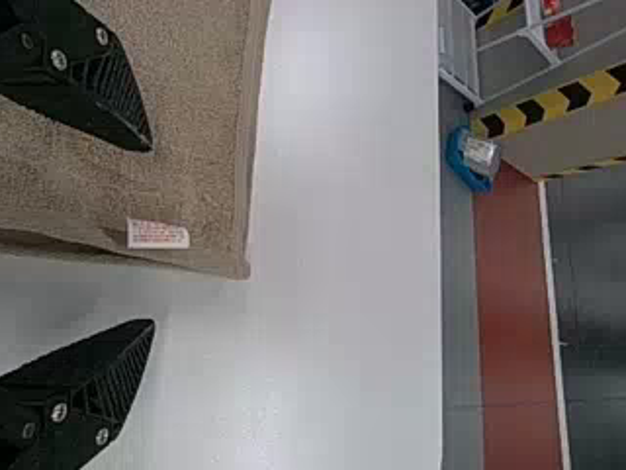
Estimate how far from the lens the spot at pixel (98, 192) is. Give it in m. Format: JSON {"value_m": 0.20}
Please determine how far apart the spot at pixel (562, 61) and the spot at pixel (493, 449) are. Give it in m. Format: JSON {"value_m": 1.73}
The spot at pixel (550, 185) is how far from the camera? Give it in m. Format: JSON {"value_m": 2.94}
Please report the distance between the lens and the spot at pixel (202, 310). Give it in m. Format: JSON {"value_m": 0.24}
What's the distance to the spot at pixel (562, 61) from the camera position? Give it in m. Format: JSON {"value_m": 1.81}
